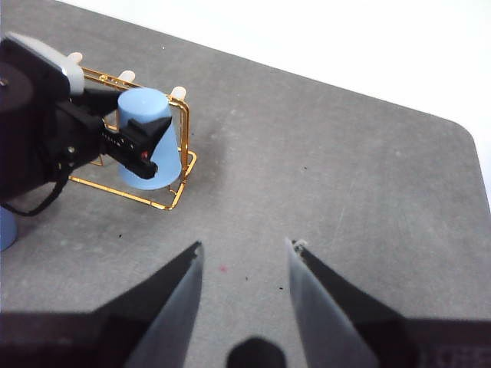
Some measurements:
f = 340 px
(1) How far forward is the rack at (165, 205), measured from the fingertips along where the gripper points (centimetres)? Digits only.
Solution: 37.9
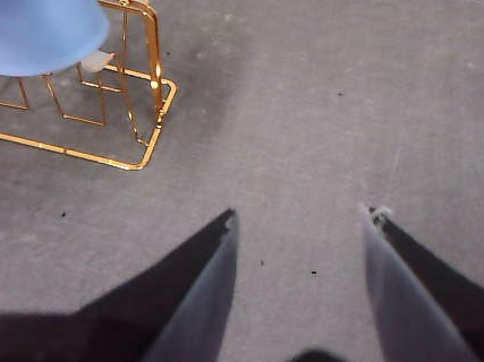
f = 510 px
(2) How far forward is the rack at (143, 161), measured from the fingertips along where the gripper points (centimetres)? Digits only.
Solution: 36.8
